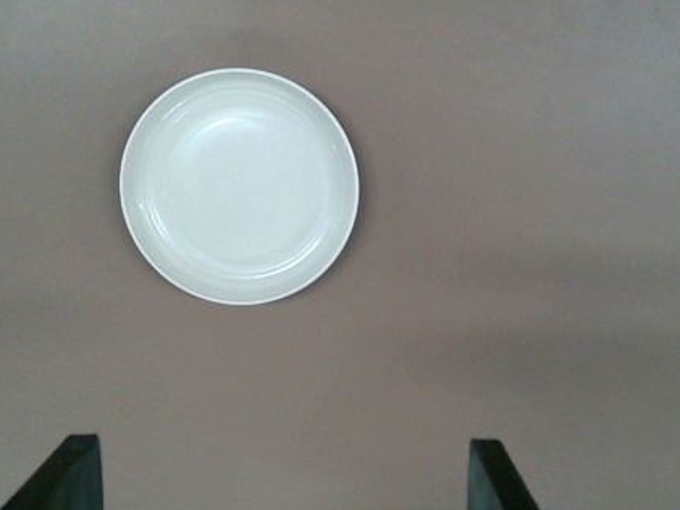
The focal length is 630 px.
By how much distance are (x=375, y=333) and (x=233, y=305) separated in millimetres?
132

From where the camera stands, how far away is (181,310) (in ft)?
1.863

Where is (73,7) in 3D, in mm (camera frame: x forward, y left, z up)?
(503, 221, 206)

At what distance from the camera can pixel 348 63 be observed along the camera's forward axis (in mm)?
519

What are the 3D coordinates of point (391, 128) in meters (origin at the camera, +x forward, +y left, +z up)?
(0.533, -0.044, 0.109)

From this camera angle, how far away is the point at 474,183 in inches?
21.49

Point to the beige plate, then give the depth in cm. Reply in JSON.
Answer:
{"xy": [239, 184], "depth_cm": 53.5}

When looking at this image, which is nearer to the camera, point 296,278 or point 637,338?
point 296,278

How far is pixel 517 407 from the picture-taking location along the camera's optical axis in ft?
1.958

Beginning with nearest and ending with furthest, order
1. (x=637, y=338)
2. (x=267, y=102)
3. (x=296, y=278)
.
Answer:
(x=267, y=102) < (x=296, y=278) < (x=637, y=338)

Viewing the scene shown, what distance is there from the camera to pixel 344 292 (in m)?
0.567

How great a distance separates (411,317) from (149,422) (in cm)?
26.5

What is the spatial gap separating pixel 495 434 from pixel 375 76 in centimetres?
35.2

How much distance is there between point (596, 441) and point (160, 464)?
1.370 ft

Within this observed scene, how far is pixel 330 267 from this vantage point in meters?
0.560

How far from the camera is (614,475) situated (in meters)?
0.615

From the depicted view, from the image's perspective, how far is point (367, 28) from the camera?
0.513 m

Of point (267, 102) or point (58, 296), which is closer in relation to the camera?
point (267, 102)
